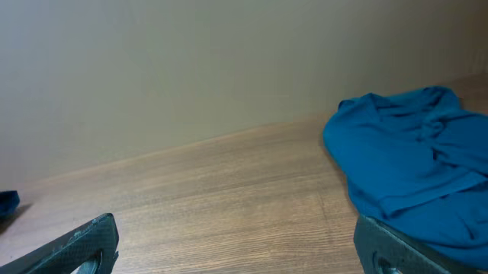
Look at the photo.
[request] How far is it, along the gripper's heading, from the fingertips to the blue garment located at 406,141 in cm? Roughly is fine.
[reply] 27
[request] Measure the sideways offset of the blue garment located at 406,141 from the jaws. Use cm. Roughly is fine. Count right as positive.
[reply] 25
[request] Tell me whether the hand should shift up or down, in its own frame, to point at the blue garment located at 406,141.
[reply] down
